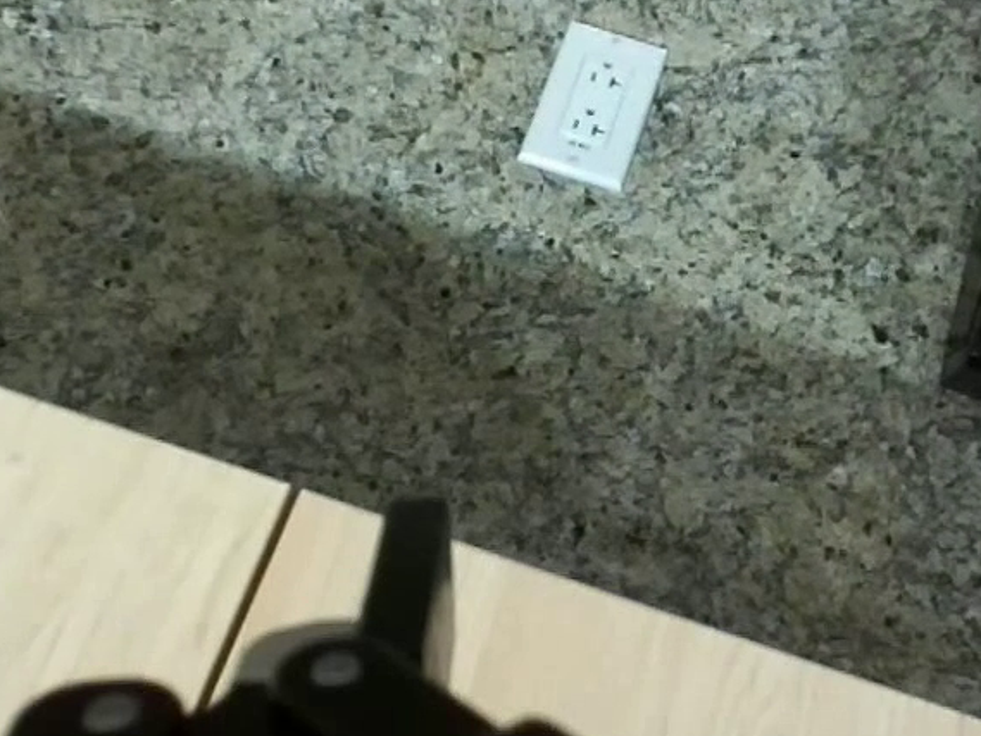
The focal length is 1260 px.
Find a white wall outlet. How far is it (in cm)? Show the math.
Position in the image: (583, 135)
Edge pixels: (543, 88), (643, 123)
Span in the image = √((643 − 543)² + (123 − 88)²) = 106 px
Actual span ≈ 6.8 cm
Distance from the camera = focal length × actual span / span in the image = 1260 × 6.8 / 106 = 80.8 cm
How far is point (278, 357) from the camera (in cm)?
75.1
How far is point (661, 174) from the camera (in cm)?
80.8
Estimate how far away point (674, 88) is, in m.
0.83
